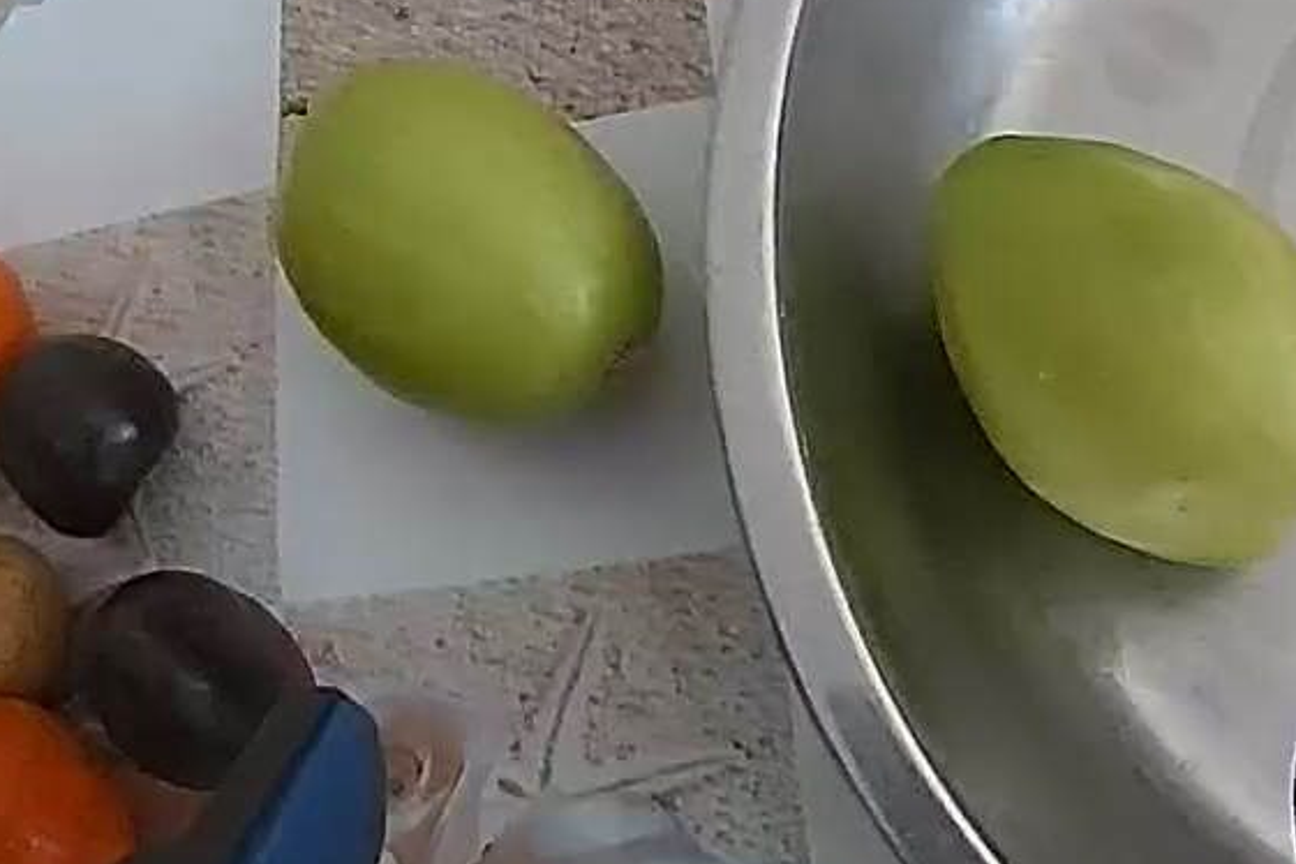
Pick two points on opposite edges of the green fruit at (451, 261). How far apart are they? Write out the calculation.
True size ≈ 3.7 cm
Edges: (365, 377), (560, 117)
Apparent size = √((560 - 365)² + (377 - 117)²) = 325 px
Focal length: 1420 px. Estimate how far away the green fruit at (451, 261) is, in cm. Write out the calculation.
Depth = focal length · true size / apparent size = 1420 · 3.7 / 325 = 16.2 cm
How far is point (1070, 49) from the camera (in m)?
0.181
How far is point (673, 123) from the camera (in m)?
0.188
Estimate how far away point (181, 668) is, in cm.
15.0
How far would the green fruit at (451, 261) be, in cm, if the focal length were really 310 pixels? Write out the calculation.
Depth = focal length · true size / apparent size = 310 · 3.7 / 325 = 3.5 cm
